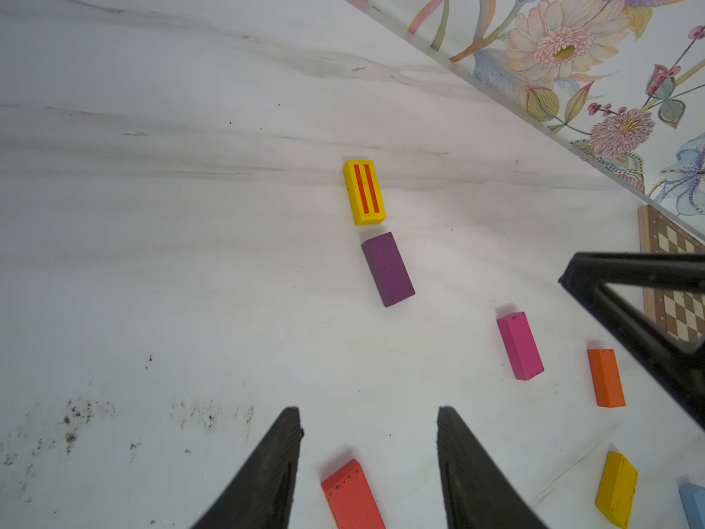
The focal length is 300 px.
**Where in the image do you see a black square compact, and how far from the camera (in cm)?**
I can't tell, because I don't see any black square compact.

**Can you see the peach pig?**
No.

